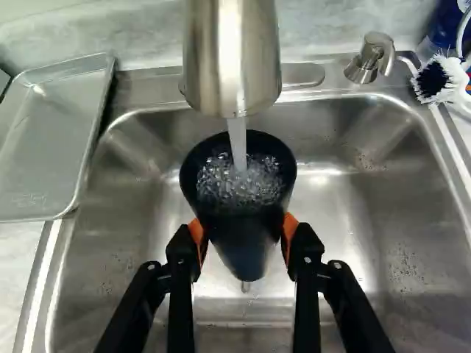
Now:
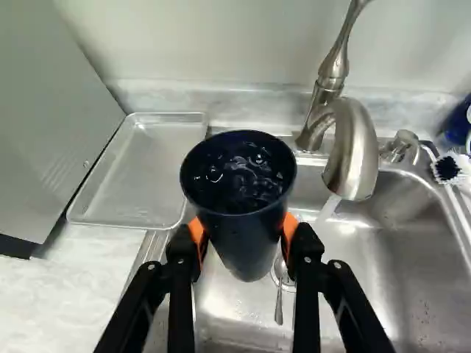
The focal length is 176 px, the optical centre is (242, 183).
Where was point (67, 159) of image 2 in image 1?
out of view
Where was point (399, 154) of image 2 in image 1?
[371, 70]
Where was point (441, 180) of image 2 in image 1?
[424, 98]
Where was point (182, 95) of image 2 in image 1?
[69, 31]
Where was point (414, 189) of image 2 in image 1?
[390, 116]
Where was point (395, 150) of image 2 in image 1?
[365, 65]
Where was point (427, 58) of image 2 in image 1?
out of view
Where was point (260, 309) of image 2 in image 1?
[224, 281]
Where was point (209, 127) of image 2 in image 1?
[120, 72]
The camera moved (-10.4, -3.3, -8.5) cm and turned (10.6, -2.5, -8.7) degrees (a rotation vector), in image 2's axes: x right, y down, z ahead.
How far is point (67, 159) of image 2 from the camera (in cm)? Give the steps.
In image 1: out of view, so can't triangulate
Depth by eye ≈ 33.7 cm
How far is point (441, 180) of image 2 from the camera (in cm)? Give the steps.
In image 1: (424, 98)
Lens distortion: too large to triangulate
Depth by eye ≈ 35.4 cm
